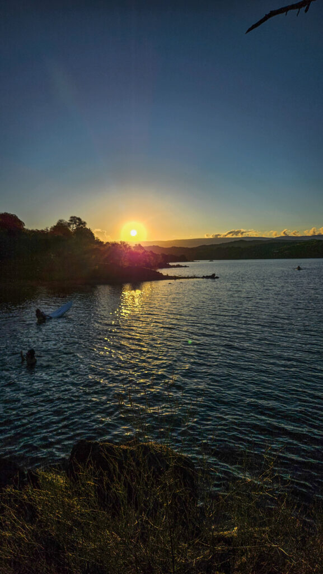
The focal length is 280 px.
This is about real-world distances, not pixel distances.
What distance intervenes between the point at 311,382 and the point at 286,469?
8.43m

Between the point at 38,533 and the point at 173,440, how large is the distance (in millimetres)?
6788

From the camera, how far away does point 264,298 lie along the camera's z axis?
52562 millimetres

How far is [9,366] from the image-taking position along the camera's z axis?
21.0 m

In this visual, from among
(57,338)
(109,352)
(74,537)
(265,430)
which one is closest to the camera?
(74,537)

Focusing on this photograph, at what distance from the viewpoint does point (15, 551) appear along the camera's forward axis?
5.48 meters

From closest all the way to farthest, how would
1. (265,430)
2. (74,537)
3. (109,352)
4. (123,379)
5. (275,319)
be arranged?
(74,537)
(265,430)
(123,379)
(109,352)
(275,319)

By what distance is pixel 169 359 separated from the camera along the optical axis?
72.4 feet

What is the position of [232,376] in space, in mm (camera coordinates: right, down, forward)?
(4551, 5761, 18375)

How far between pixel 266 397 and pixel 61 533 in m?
12.5

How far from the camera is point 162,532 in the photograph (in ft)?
17.5

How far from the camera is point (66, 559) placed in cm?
535

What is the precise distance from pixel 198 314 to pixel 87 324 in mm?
15379

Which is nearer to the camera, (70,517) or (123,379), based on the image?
(70,517)

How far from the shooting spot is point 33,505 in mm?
7129

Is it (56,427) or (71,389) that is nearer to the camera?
(56,427)

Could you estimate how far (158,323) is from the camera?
1393 inches

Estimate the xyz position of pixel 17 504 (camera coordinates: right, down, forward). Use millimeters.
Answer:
(-3631, 5474, 7188)

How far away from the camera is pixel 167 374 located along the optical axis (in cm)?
1892

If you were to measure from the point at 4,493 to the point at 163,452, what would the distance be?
14.2 ft

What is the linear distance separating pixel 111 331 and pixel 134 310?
12601mm

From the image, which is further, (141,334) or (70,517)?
(141,334)

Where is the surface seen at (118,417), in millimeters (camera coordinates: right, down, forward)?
(-2088, 6332, 13797)
